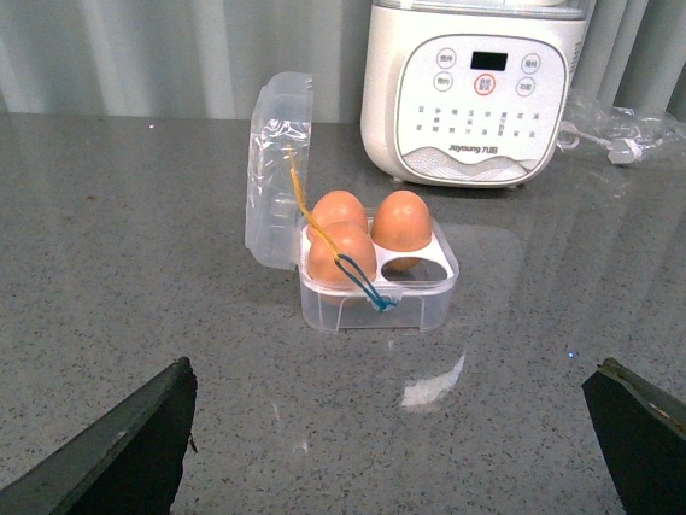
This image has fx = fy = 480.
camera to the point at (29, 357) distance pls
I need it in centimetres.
27.2

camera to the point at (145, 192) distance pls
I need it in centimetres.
47.9

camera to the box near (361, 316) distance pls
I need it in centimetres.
29.3

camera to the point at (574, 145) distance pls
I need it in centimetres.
62.5

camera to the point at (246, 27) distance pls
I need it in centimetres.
66.1

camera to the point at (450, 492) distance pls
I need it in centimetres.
20.8

